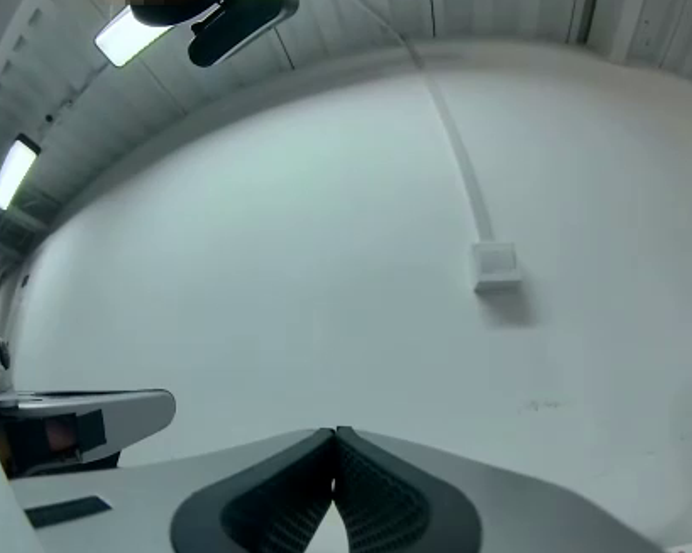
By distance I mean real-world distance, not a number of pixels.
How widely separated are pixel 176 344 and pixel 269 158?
667 millimetres

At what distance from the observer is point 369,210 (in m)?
0.622

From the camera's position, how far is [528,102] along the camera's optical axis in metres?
0.664

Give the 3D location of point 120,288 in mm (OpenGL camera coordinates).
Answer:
(-892, -25, -819)

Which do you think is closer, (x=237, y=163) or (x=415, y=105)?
(x=415, y=105)

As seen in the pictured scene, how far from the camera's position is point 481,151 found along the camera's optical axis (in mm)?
618

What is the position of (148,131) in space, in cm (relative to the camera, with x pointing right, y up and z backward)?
(-137.6, 106.7, -143.2)

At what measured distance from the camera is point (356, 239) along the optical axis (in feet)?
1.957

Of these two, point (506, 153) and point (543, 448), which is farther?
point (506, 153)

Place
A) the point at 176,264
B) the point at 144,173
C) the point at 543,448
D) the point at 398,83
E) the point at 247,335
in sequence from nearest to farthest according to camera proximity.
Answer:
the point at 543,448, the point at 247,335, the point at 176,264, the point at 398,83, the point at 144,173

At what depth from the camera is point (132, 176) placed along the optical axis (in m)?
1.234

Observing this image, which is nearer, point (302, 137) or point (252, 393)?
point (252, 393)

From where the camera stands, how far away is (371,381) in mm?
457

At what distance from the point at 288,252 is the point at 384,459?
23.48 inches

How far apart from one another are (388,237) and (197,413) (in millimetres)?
631

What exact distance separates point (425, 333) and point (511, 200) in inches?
14.99

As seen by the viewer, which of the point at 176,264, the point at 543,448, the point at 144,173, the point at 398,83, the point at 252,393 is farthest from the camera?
the point at 144,173

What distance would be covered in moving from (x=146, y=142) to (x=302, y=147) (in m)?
1.463

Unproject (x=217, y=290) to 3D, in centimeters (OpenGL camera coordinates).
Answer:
(-35.1, -3.2, -65.4)

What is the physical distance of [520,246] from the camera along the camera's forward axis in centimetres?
48.8

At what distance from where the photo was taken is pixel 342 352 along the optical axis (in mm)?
495

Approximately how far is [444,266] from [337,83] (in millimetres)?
925

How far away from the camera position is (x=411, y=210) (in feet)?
1.938
